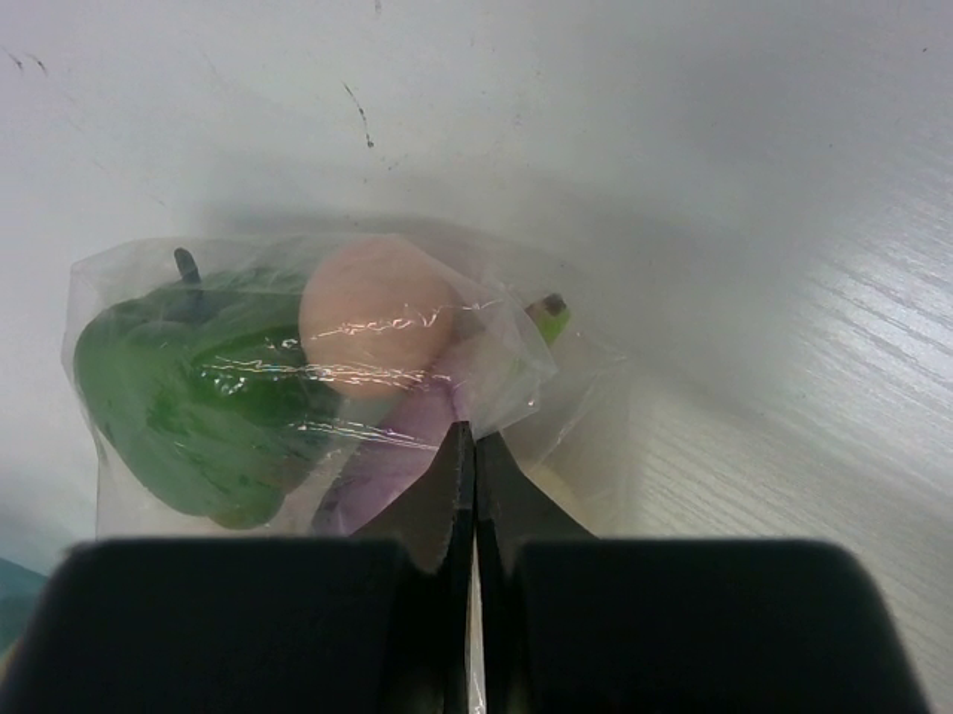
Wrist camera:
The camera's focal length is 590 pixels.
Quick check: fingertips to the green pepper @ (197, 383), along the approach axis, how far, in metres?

0.04 m

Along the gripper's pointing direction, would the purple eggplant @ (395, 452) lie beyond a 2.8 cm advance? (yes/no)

no

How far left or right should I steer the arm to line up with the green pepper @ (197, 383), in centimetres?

9 cm left

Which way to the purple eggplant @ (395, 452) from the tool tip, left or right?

left

